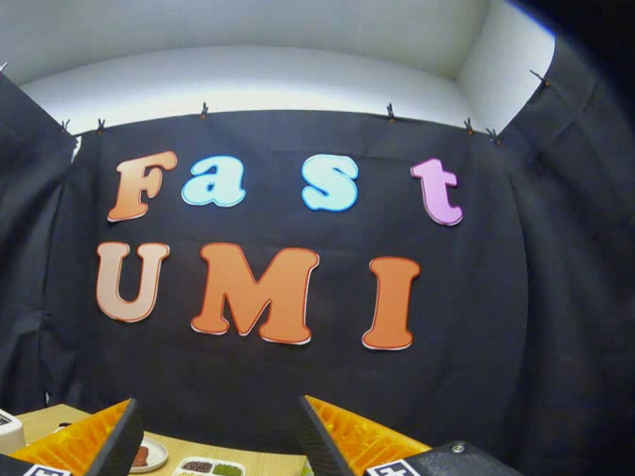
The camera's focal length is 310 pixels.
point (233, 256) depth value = 941 mm
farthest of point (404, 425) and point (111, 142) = point (111, 142)
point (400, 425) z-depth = 750 mm
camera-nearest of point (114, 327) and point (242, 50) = point (114, 327)
